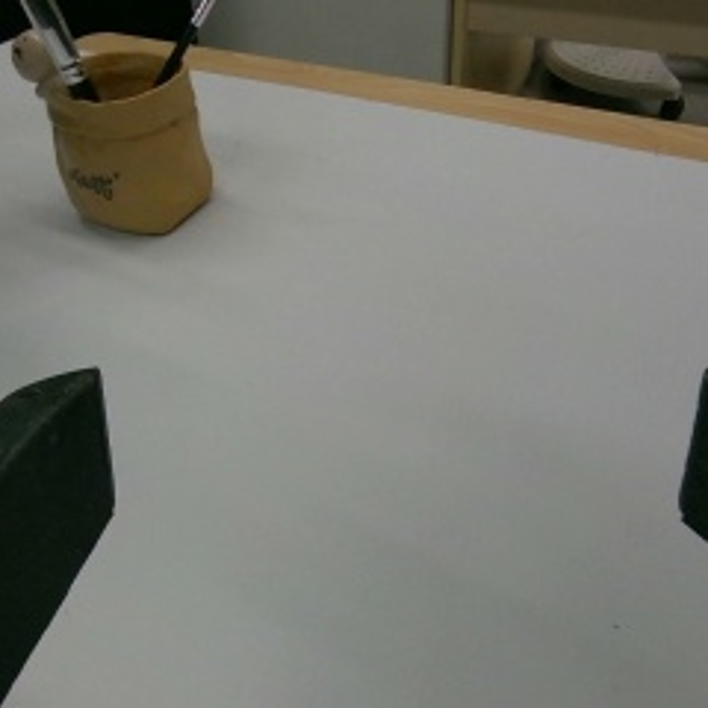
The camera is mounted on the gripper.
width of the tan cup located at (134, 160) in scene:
3.1 inches.
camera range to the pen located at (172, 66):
13.1 inches.
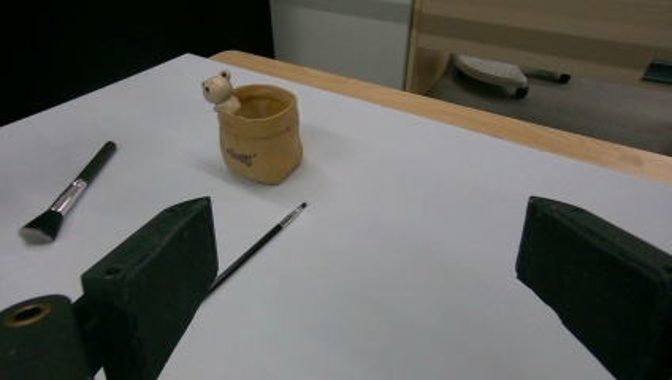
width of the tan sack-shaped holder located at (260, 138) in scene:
2.9 inches.
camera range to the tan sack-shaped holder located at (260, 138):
12.3 inches.
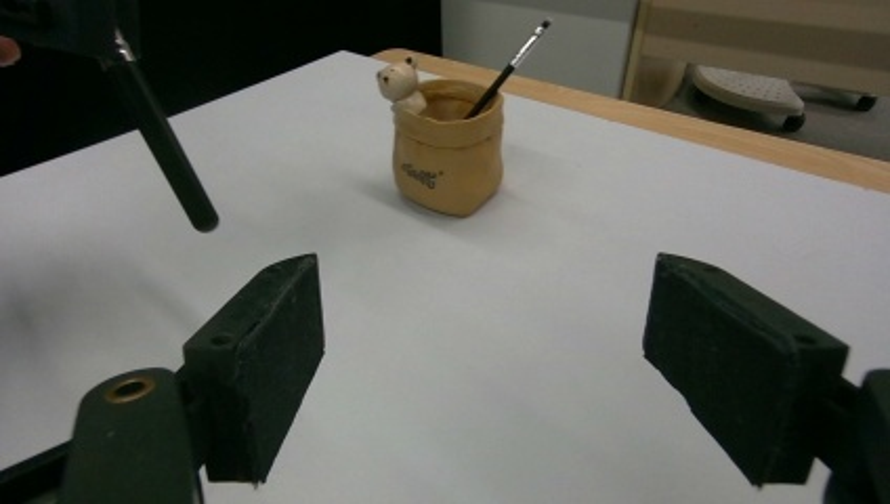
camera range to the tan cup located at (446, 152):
12.0 inches.
